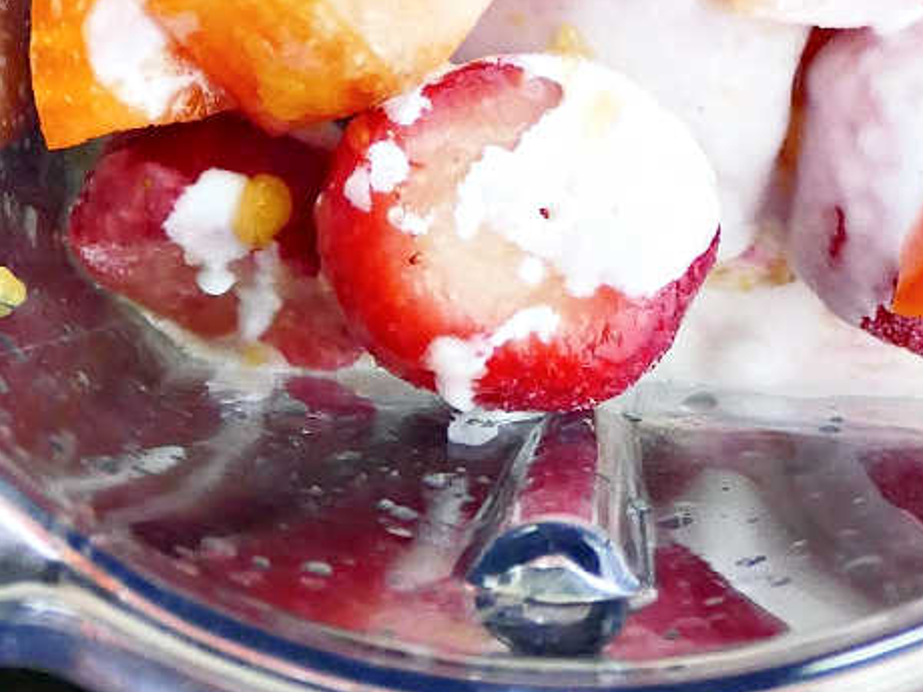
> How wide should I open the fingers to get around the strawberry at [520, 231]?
About 3.7 cm
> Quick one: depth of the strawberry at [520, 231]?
About 33.3 cm
